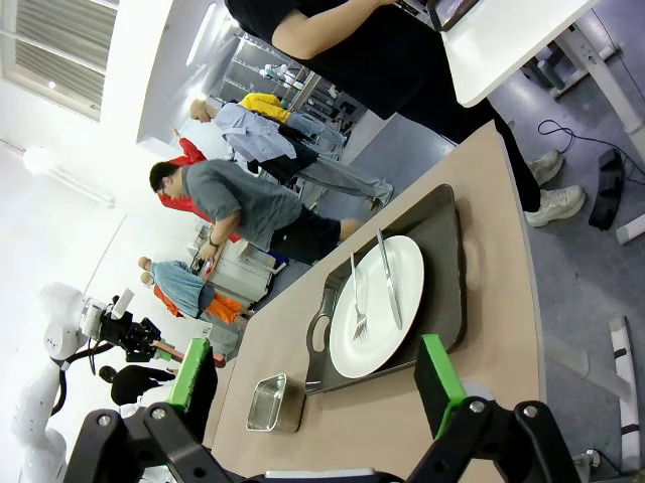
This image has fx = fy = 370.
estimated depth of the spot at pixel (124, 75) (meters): 3.21
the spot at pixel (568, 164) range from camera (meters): 1.34
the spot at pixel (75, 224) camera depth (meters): 4.31
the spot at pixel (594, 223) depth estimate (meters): 1.10
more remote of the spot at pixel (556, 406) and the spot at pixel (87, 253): spot at pixel (87, 253)
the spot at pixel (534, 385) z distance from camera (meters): 0.30
